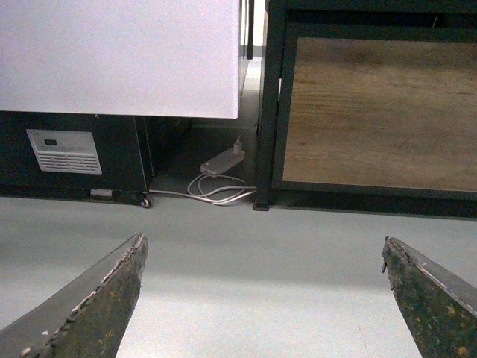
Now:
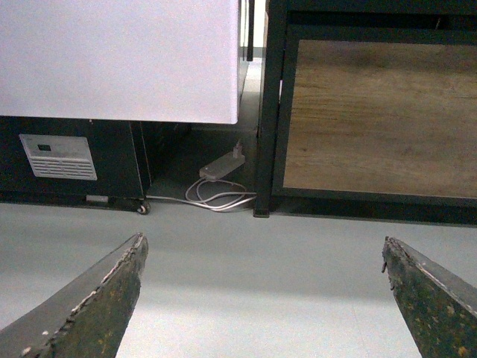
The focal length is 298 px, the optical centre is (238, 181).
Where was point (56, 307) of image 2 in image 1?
on the gripper
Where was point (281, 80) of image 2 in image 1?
[280, 78]
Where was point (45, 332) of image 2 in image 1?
on the gripper
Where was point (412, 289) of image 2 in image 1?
on the gripper
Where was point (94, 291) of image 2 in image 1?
on the gripper
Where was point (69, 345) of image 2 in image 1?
on the gripper
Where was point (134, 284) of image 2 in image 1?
on the gripper
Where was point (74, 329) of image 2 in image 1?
on the gripper
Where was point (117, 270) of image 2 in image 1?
on the gripper
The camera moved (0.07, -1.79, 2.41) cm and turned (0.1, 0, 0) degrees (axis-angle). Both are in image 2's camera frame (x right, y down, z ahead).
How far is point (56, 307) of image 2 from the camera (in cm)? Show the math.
Same point in image 1: it moves with the camera, so can't triangulate
Estimated depth ~ 6.5 cm
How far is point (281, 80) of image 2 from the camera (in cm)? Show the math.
Same point in image 1: (280, 78)
Lens distortion: small
Without the rotation = (280, 78) rotated by (-0.1, 0, 0) degrees = (280, 79)
Disparity in x = 280 - 281 = -1 px, too small to triangulate
Estimated depth ~ 76.3 cm
